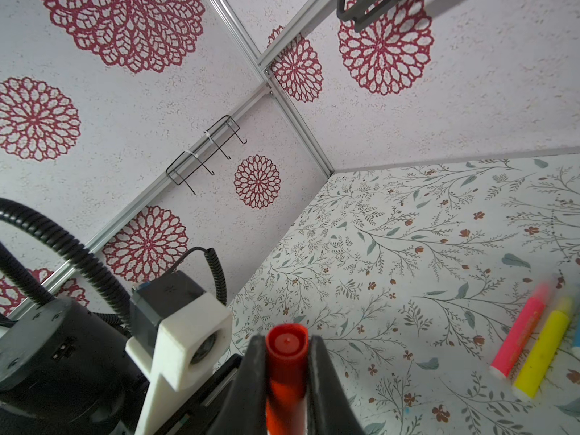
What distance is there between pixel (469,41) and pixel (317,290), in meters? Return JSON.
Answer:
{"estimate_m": 0.515}
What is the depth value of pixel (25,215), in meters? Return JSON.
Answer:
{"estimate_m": 0.118}
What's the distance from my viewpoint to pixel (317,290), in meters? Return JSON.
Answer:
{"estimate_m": 0.540}
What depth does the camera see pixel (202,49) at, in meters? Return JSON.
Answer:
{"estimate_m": 0.702}
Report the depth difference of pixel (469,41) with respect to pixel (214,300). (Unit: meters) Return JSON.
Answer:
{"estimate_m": 0.281}
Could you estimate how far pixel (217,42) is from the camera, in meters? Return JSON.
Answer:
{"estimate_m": 0.720}
